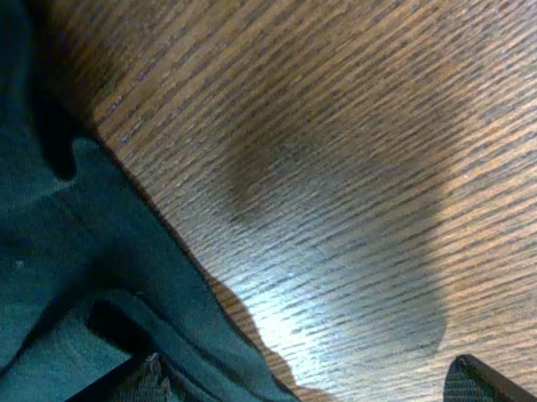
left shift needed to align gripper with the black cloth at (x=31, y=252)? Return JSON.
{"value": true}
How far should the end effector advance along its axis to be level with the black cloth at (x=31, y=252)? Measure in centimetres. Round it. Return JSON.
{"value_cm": 3}
